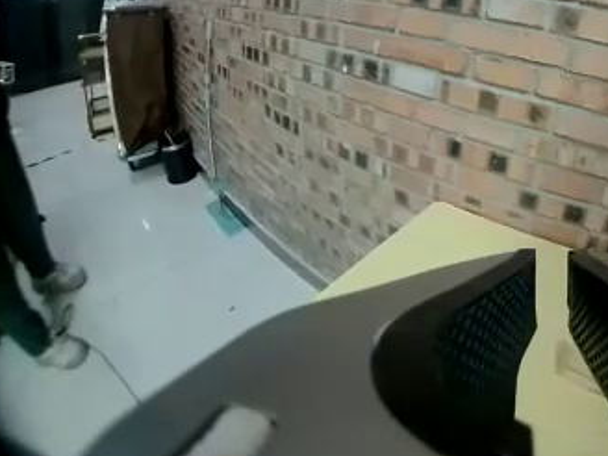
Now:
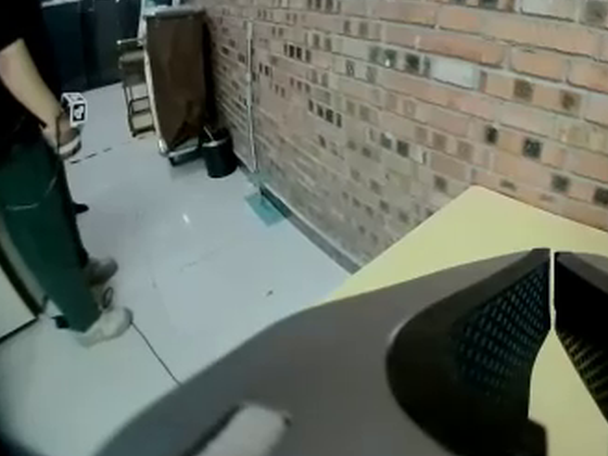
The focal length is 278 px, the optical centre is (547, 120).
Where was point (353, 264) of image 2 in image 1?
[316, 278]
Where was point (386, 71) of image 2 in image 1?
[344, 77]
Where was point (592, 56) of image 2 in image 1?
[562, 67]
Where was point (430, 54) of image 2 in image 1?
[390, 60]
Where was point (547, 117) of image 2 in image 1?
[514, 131]
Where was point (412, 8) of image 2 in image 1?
[371, 10]
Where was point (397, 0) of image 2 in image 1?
[356, 2]
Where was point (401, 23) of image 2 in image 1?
[359, 26]
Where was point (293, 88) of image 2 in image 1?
[251, 91]
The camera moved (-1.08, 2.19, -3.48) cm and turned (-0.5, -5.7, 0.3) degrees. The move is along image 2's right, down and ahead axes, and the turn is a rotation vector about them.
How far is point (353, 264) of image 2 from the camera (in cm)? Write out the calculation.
Same point in image 1: (316, 278)
Lens distortion: too large to triangulate
Depth ≈ 101.4 cm
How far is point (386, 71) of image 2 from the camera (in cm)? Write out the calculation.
Same point in image 1: (344, 77)
Lens distortion: too large to triangulate
Depth ≈ 67.7 cm
